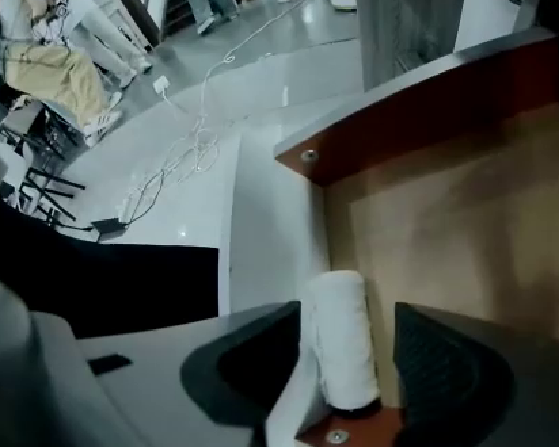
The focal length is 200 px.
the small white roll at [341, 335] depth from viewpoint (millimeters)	122
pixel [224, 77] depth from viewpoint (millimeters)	846
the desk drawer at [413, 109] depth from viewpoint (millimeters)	84
